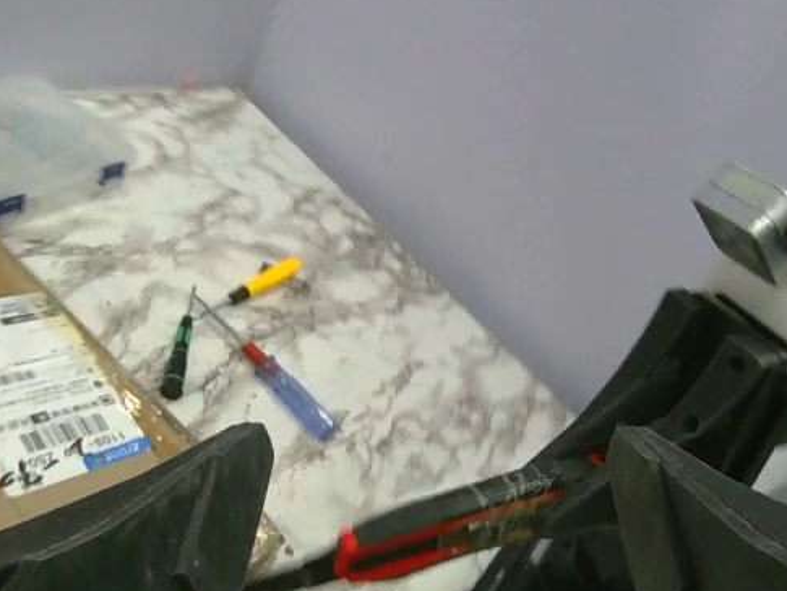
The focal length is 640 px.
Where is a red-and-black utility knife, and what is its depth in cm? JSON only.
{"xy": [500, 510], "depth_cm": 27.3}
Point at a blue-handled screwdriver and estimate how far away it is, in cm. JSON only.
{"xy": [270, 372], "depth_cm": 60.9}
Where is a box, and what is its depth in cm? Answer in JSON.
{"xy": [49, 426], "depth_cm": 34.6}
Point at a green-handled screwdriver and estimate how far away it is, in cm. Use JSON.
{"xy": [172, 388], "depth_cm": 53.8}
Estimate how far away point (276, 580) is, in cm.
24.5
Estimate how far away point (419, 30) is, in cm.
80.7
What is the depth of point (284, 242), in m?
0.77
